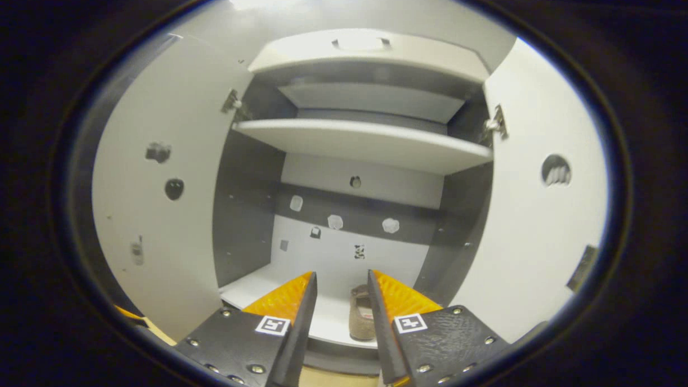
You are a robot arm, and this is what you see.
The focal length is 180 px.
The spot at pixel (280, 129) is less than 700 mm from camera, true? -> Yep
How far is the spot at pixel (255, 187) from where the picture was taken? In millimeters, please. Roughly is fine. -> 425
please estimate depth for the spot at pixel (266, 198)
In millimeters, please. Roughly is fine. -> 486
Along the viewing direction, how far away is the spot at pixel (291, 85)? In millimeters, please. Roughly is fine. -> 341
